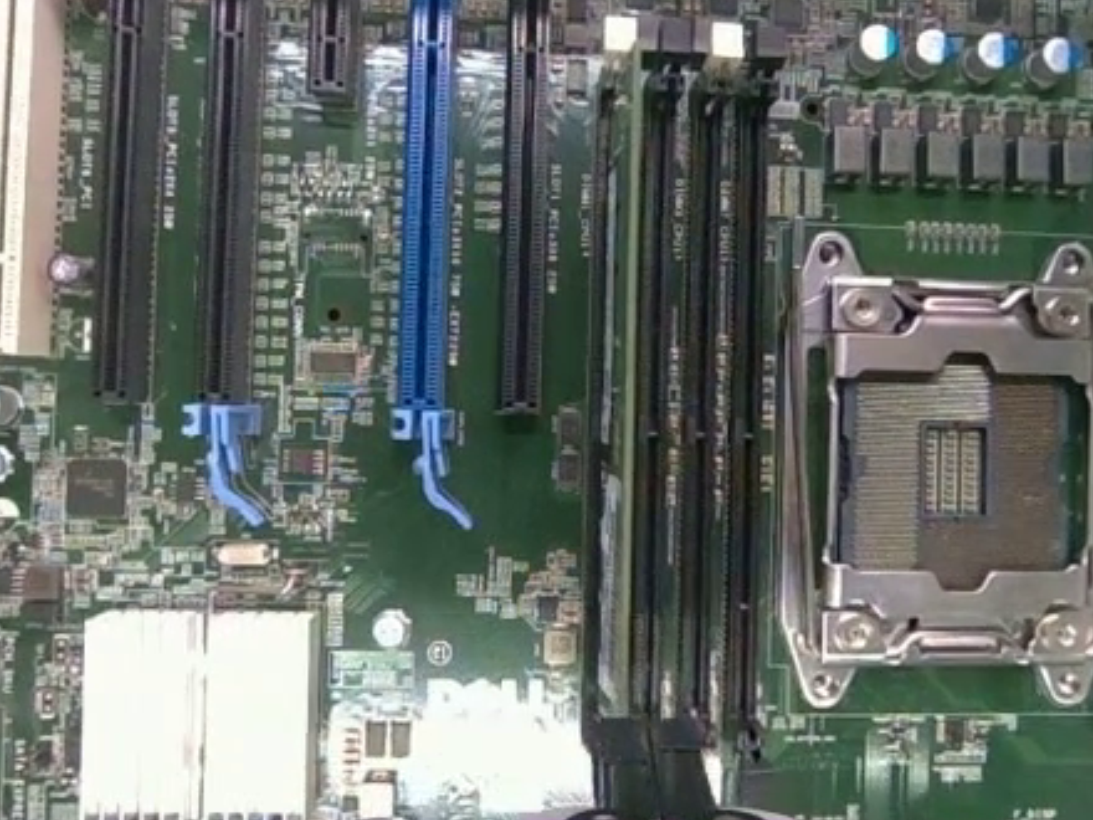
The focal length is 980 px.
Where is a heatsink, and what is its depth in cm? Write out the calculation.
Position in the image: (195, 697)
Edge pixels: (83, 724), (311, 724)
Apparent size = 311 - 83 = 228 px
Actual size ~ 4.5 cm
Distance from the camera = focal length * actual size / apparent size = 980 * 4.5 / 228 = 19.3 cm
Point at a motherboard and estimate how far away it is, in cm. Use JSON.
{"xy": [527, 269], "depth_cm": 21.1}
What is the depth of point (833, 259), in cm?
21.8
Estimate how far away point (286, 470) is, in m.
0.207
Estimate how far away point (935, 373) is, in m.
0.215
